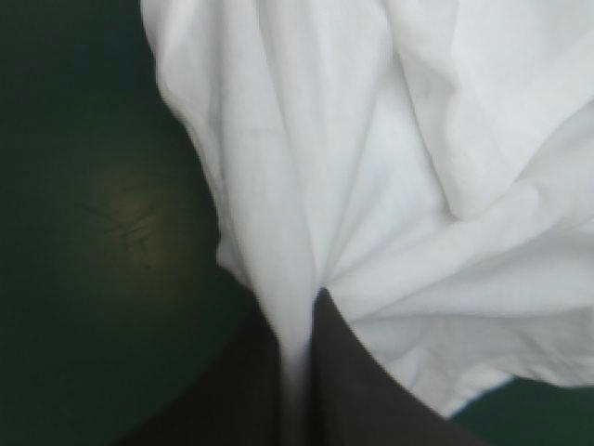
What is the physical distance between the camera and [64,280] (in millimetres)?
222

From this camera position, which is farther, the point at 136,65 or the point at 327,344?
the point at 136,65

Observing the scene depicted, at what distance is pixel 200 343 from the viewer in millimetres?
226

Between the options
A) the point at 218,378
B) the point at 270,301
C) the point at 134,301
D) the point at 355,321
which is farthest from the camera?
the point at 134,301

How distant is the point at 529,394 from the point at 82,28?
26.3cm

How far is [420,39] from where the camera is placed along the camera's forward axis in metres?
0.171

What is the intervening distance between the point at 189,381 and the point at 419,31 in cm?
19.1

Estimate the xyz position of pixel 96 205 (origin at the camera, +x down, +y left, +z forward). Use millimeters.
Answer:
(3, 91, 213)

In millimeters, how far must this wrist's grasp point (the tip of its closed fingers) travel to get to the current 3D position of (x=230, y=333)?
113

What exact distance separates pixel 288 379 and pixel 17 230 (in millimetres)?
179

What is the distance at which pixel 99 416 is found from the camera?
234 millimetres

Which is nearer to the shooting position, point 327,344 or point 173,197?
point 327,344

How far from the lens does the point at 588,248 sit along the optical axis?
0.194m

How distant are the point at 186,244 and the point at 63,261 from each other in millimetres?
60

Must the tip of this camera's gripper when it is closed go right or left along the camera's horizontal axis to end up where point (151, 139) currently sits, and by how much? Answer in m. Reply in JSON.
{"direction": "left", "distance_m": 0.064}

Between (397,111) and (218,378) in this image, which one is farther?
(397,111)

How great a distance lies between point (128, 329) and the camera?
8.89 inches

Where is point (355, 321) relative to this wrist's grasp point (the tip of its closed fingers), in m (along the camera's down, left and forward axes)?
(0.012, -0.020, 0.044)

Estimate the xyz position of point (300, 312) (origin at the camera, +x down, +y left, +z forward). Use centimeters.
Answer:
(2.5, -0.2, 10.1)

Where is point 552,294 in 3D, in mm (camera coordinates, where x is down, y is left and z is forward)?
(39, -107, 191)

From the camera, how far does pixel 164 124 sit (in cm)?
20.2

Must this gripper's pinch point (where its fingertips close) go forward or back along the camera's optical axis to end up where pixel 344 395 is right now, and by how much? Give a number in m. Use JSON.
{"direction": "back", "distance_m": 0.049}

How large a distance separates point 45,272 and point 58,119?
7.4cm

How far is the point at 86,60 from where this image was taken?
198mm

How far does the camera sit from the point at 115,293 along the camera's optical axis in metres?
0.223

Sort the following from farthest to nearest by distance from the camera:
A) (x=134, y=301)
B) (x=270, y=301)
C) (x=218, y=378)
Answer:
(x=134, y=301) > (x=270, y=301) > (x=218, y=378)
